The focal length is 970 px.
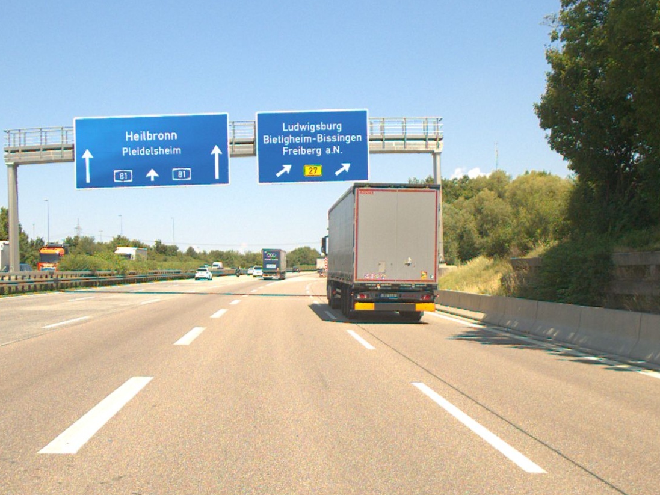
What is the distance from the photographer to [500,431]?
31.3 feet

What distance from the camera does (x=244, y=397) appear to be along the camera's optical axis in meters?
11.8

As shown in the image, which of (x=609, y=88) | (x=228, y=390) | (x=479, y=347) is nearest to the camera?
(x=228, y=390)

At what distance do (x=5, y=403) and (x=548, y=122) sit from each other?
21.2 m

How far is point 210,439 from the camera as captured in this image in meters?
8.84

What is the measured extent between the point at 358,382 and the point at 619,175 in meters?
16.0

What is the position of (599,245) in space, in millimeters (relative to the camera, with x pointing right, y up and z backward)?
(6885, 44, -25242)

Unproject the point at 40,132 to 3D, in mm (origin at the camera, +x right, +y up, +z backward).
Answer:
(-17284, 6537, -57319)

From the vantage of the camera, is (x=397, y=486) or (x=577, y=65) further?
(x=577, y=65)

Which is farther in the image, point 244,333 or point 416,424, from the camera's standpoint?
point 244,333

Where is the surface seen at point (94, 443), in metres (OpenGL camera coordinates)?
(-2.08, -1.65, -8.47)

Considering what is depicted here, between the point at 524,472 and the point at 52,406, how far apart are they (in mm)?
5546

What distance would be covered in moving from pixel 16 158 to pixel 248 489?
174 ft

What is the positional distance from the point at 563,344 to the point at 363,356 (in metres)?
5.24

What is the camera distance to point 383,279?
28.0 metres

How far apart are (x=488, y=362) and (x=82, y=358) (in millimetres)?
6996

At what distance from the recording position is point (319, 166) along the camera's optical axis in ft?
185

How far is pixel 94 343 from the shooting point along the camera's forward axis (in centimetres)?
1951

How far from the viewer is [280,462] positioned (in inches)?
310

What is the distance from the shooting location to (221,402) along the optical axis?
37.0 feet

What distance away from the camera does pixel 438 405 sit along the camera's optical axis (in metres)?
11.3

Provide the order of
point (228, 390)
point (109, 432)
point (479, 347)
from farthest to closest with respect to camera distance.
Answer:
point (479, 347), point (228, 390), point (109, 432)

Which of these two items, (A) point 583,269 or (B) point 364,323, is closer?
(A) point 583,269
